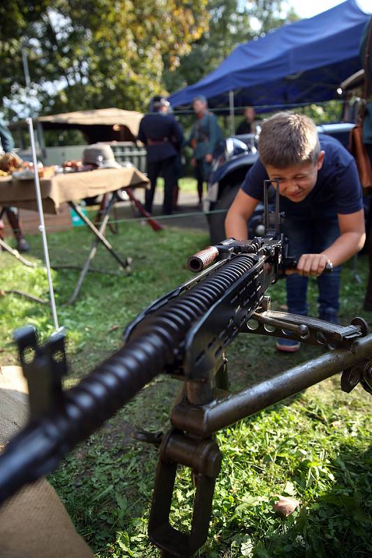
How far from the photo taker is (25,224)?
7.97 metres

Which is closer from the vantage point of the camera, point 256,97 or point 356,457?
point 356,457

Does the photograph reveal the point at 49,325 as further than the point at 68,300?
No

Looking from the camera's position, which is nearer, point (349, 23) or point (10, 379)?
point (10, 379)

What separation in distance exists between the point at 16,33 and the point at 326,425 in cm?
1909

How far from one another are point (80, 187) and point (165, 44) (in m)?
15.0

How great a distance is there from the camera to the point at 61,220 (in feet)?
27.1

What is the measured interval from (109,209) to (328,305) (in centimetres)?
265

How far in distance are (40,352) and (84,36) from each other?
65.7 feet

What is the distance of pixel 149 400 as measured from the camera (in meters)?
2.65

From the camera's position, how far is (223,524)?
5.61 feet

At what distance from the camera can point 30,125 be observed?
344 centimetres

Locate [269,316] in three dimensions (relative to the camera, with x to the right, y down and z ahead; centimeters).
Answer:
(34, 15, 177)

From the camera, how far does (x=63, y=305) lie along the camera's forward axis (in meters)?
4.23

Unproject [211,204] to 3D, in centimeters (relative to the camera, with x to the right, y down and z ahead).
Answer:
(30, -87, 510)

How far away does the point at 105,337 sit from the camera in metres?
3.55

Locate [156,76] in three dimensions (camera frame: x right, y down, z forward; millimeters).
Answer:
(-1235, -8542, 18266)

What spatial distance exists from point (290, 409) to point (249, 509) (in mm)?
797

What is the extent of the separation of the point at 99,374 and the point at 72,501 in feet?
4.37

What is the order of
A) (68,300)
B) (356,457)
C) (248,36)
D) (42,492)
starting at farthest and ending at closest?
(248,36) → (68,300) → (356,457) → (42,492)

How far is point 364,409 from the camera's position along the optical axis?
2445mm

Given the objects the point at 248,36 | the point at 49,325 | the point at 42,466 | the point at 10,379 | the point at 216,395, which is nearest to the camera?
the point at 42,466

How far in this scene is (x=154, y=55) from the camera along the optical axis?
16906mm
